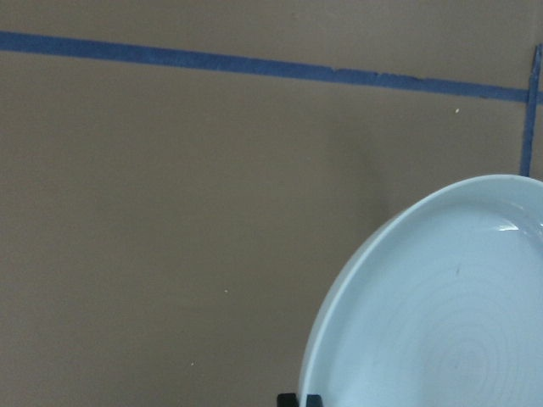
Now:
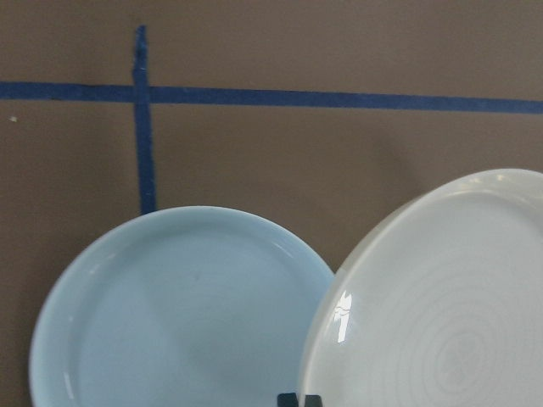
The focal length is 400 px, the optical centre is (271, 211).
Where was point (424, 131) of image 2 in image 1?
out of view
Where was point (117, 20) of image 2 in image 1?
[526, 38]
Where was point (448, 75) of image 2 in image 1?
out of view
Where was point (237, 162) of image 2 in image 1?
out of view
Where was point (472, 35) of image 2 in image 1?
out of view
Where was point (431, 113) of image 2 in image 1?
out of view
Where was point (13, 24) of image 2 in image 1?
[464, 34]
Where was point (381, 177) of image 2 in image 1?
out of view
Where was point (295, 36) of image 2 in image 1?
out of view
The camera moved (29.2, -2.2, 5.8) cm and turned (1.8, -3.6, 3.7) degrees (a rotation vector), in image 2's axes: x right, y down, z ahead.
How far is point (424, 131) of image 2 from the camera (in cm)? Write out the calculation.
Match in image 1: out of view, so can't triangulate
Estimated depth: about 27.6 cm
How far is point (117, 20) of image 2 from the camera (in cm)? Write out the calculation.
Match in image 1: (526, 38)
Lens distortion: small
Corrected for the turn = (526, 38) rotated by (-1.8, 3.6, -3.7) degrees = (547, 28)
Shift in x = 547 - 117 = 430 px
Pixels from centre = 547 - 271 = 276 px
Depth = (focal length * move right - pixels from centre * move ahead) / shift = (400 * 29.2 - 276 * 5.8) / 430 = (11680 - 1600.8) / 430 = 10079.2 / 430 = 23.4 cm
